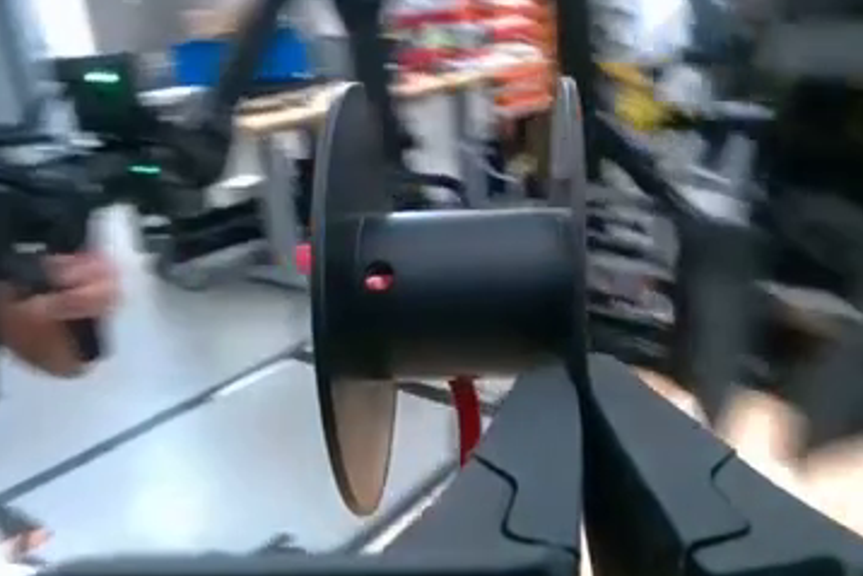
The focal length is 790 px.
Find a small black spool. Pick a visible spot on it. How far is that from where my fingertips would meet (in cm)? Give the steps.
Where the fingertips would meet: pixel (571, 392), depth ≈ 10.9 cm
Small black spool: pixel (447, 288), depth ≈ 11.8 cm
Forward = object depth − fingertip depth = 11.8 − 10.9 = 0.9 cm
Right of the fingertips ≈ -1.8 cm
Down from the fingertips ≈ -1.4 cm
Straight-line distance = √(forward² + right² + down²) = √(0.9² + (-1.8)² + (-1.4)²) = 2.5 cm
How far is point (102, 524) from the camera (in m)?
1.965
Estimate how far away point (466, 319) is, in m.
0.119
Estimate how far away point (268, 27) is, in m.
0.729
